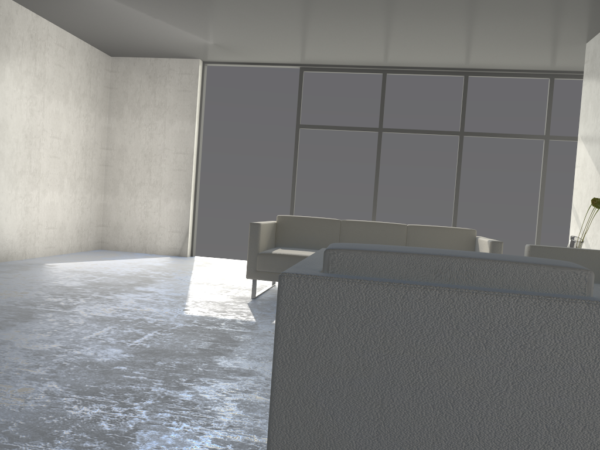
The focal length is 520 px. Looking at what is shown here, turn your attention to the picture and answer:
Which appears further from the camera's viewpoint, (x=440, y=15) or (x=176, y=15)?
(x=176, y=15)

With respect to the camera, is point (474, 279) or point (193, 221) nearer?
point (474, 279)

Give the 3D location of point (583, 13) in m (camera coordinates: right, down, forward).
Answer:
(2.34, -1.75, 4.30)

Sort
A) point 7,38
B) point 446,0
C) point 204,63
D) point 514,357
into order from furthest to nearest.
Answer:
1. point 204,63
2. point 7,38
3. point 446,0
4. point 514,357

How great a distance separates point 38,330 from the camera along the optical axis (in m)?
2.71

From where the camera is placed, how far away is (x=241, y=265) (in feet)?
20.2

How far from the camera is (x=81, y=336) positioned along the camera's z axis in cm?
265

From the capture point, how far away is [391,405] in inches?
42.9

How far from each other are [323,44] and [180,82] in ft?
6.59

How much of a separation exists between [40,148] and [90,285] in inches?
85.2

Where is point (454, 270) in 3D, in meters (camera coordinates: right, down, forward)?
(0.33, 0.10, 1.13)

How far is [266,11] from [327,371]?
169 inches

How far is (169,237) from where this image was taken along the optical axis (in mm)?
6635

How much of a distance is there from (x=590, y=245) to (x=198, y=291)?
134 inches

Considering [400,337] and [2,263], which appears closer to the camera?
[400,337]

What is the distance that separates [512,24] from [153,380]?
170 inches

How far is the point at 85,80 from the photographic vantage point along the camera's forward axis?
618 cm

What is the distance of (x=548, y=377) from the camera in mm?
1038

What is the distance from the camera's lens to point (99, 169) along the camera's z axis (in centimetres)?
663

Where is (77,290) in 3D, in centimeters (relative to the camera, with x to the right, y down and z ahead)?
(-167, 49, 388)

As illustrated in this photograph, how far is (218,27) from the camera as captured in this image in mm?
5295

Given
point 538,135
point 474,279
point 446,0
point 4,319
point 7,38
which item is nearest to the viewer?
point 474,279

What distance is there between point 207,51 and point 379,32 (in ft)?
7.16
